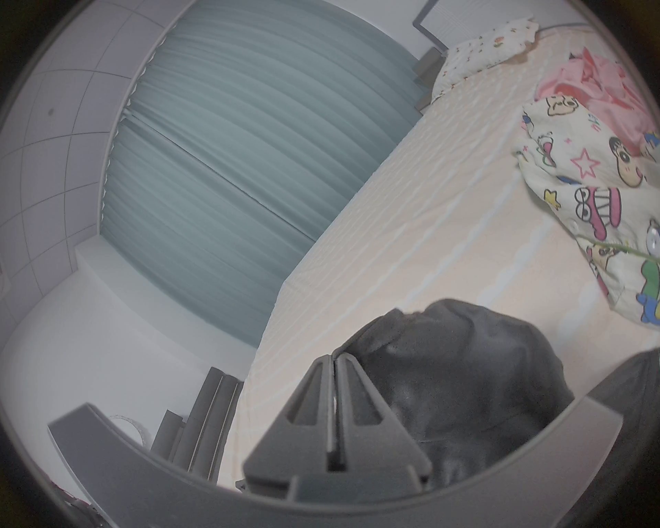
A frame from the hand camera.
What's the camera's distance to pixel (382, 104) (metres)? Number only. 1.009
What's the camera's distance to pixel (319, 123) (metres)? Number only. 1.067
What's the camera's distance to pixel (301, 217) (metres)? Number only. 1.373
What's the camera's distance to pixel (462, 143) (metres)? Number only. 0.306
What's the camera's distance to pixel (211, 314) (metres)? Number only. 1.810
What's the camera's distance to pixel (337, 164) (metres)? Number only. 1.203
